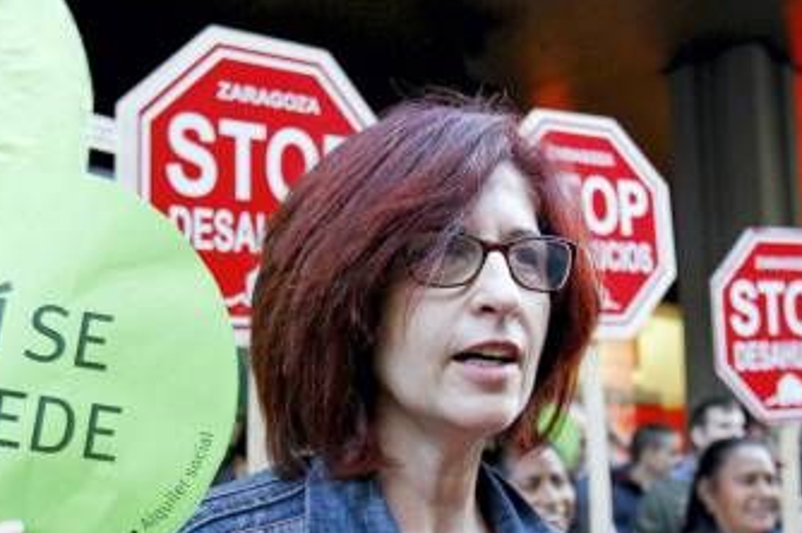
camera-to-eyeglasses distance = 1.27 m.
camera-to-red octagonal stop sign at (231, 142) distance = 1.91 m.
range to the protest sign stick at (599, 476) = 2.12 m.
